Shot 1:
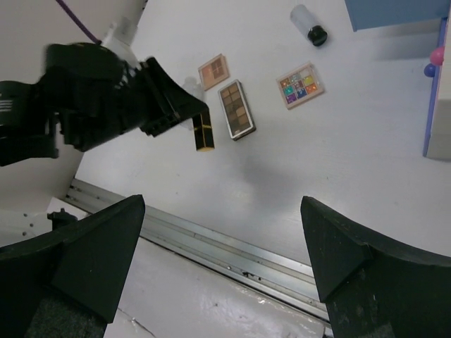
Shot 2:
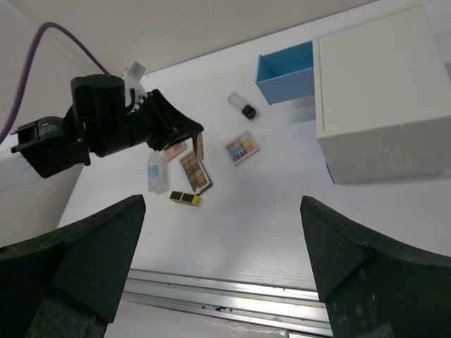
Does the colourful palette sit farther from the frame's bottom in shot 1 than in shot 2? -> Yes
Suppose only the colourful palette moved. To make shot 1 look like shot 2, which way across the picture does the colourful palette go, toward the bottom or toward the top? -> Toward the bottom
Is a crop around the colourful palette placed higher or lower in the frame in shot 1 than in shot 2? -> Higher
